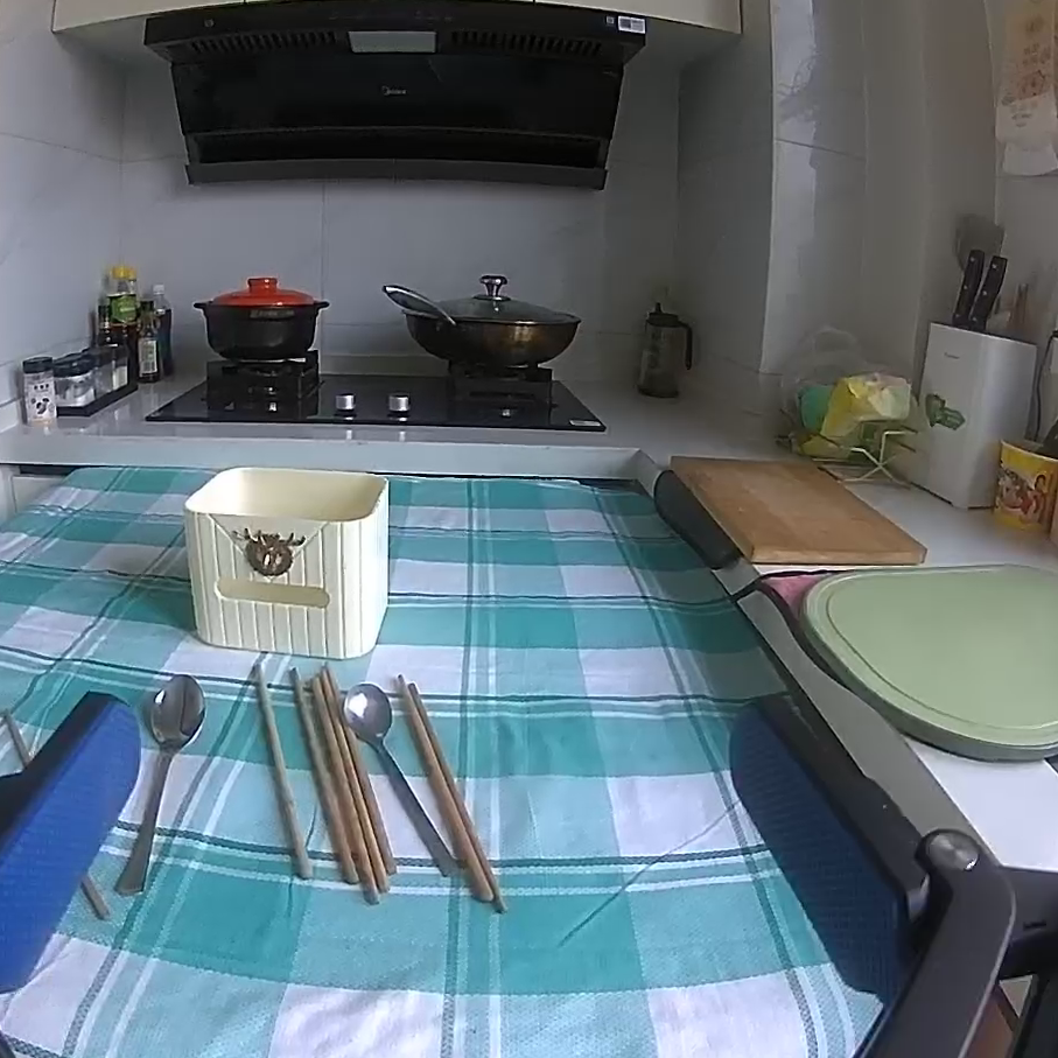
(1) Planning a pinch grasp on the red-lidded pot at (259, 322): how wide is it? (Unit: centimetres) Leave out the unit.
Solution: 20.7
(2) Check which of the wooden board at (784, 512) and the red-lidded pot at (259, 322) is farther from the camera.
Solution: red-lidded pot
(3) I want to know how far the green board at (972, 659) is from the camera. (Unit: centimetres) Leave out the unit.
Solution: 43.3
